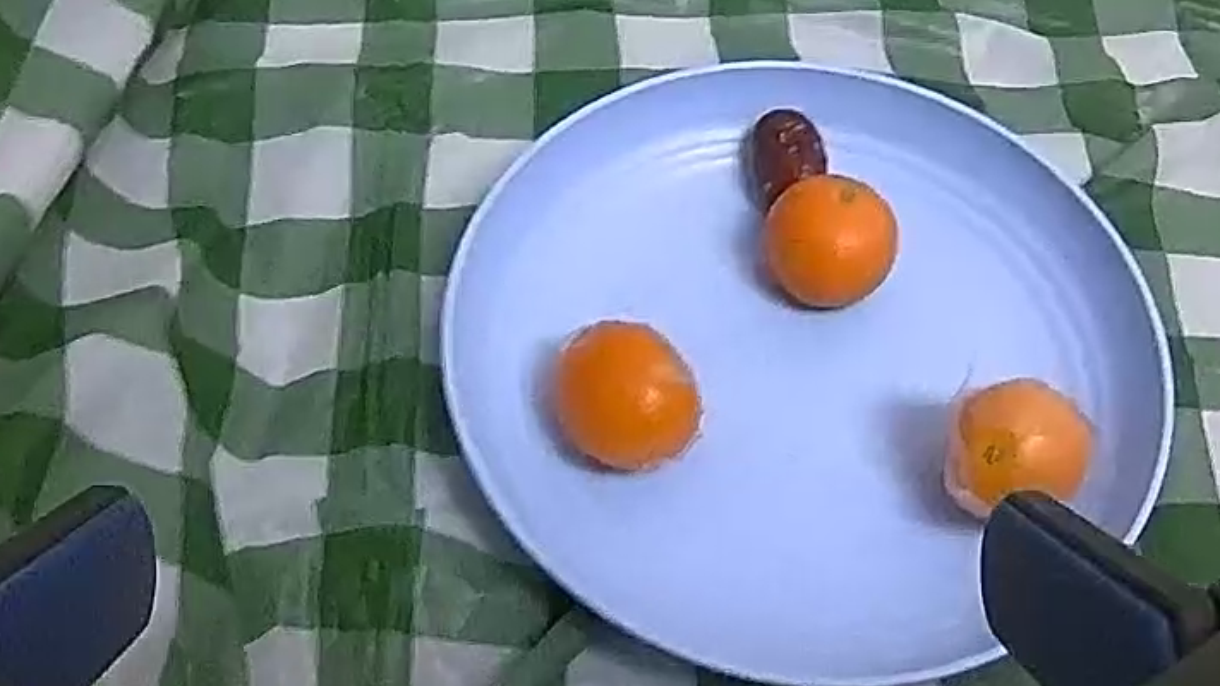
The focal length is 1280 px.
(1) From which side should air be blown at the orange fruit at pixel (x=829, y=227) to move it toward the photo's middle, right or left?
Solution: right
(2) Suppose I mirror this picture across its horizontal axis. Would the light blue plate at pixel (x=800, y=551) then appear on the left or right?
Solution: right
